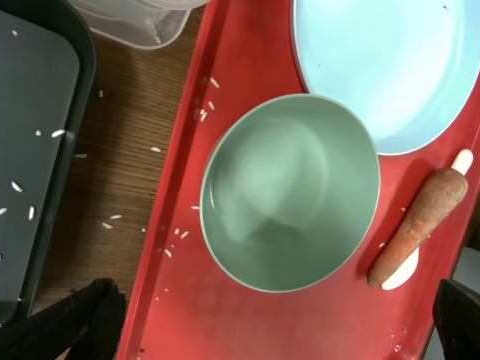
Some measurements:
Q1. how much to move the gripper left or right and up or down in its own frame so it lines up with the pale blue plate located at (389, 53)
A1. right by 0.086 m and up by 0.051 m

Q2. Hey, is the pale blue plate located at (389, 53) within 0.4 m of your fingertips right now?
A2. yep

